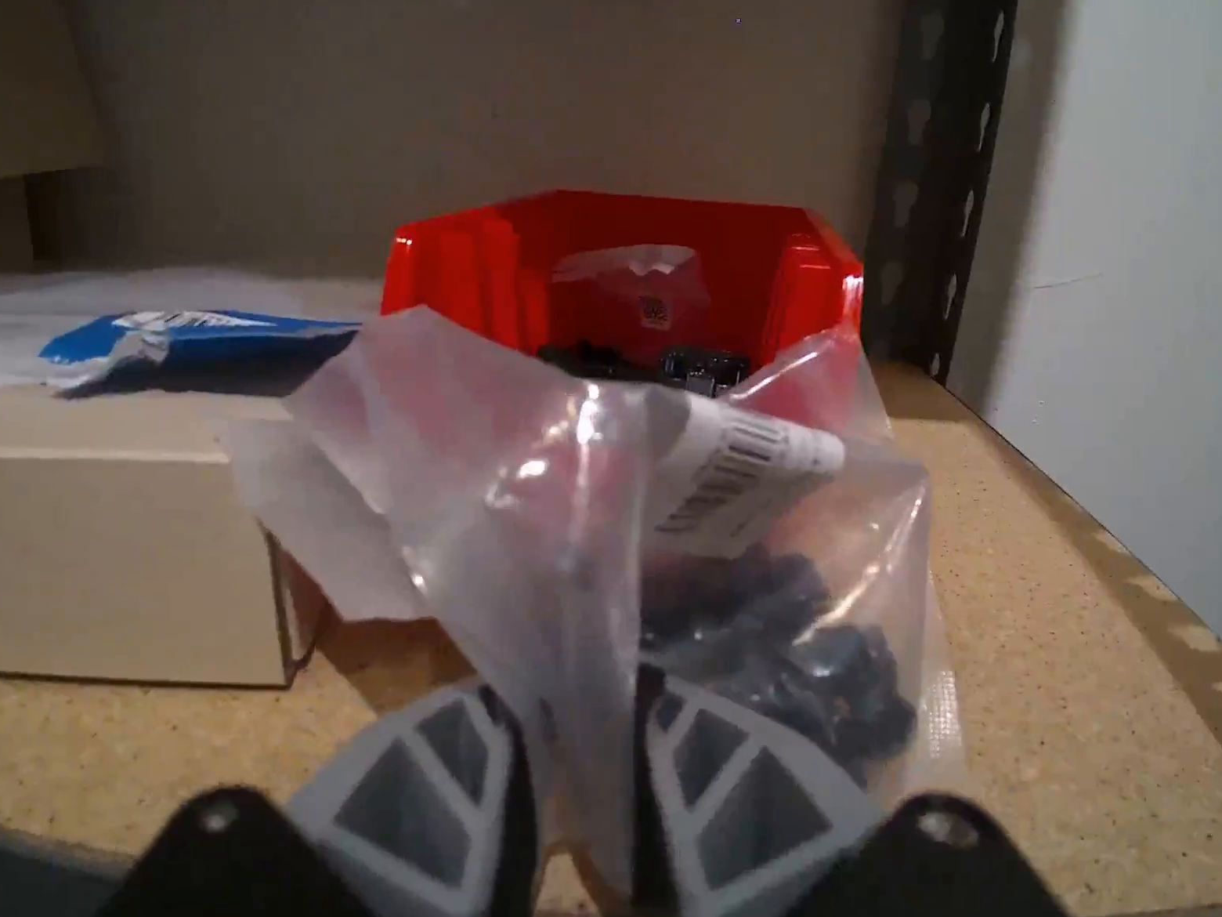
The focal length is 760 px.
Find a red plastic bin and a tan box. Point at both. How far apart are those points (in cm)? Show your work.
Red plastic bin: at (448, 273), depth ≈ 18.7 cm
Tan box: at (23, 532), depth ≈ 12.1 cm
Difference in the image plane ≈ 8.6 cm
Depth difference = 18.7 − 12.1 = 6.6 cm
Total distance = √(difference in the image plane² + depth difference²) = √(8.6² + 6.6²) = 10.8 cm
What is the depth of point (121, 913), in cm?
6.3
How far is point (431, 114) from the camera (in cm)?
35.9
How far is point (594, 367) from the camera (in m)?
0.260
